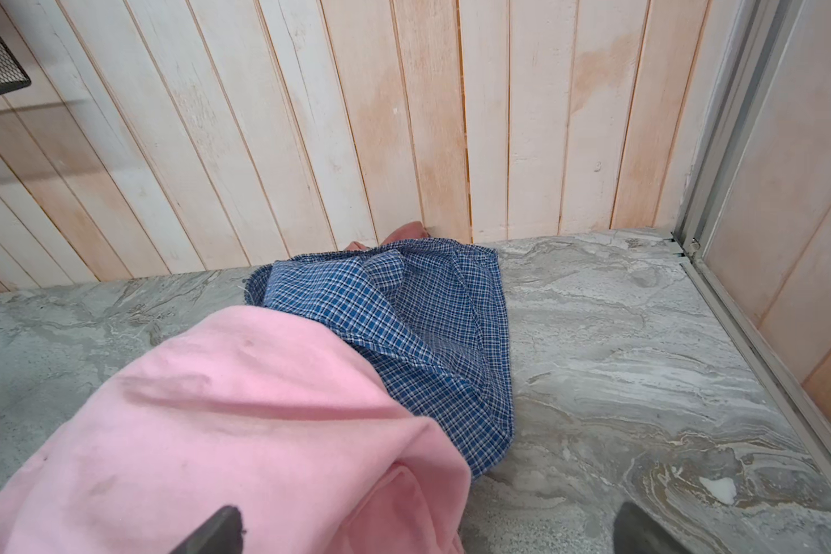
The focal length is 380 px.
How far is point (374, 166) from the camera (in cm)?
48.6
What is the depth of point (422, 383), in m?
0.253
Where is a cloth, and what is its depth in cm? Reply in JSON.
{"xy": [57, 543], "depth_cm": 12.9}
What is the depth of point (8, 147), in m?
0.502
